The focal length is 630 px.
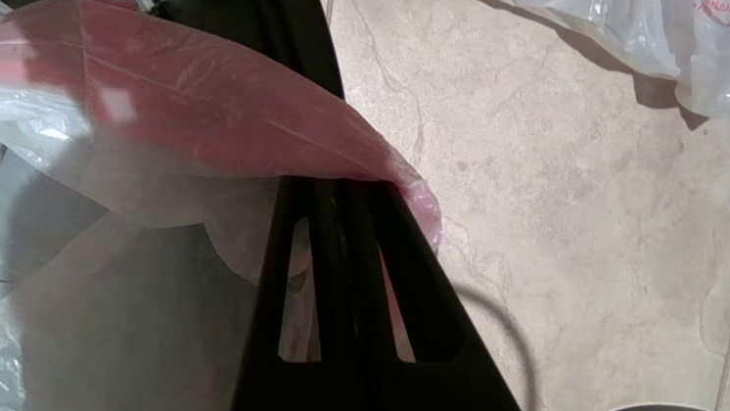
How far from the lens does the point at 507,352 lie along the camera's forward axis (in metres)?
0.44

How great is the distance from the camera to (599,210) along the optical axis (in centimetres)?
43.0

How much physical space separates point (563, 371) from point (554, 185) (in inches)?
4.98

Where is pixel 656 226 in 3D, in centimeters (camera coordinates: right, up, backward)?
(18.7, -1.3, -43.8)

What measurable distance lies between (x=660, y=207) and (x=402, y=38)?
201 millimetres

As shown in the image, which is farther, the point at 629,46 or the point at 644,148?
the point at 644,148

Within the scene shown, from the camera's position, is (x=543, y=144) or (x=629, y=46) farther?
(x=543, y=144)

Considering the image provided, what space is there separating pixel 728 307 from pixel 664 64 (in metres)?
0.19

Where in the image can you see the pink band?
(165,83)

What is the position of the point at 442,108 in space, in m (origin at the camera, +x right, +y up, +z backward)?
(0.047, 0.061, -0.402)

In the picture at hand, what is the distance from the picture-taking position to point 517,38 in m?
0.41

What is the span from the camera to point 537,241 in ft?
1.40

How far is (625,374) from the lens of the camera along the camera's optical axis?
45.2 cm

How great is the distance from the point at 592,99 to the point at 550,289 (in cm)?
12.5

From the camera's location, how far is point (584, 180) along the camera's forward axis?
0.42 metres

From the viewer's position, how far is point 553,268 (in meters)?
0.43

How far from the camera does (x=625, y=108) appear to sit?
1.386 feet
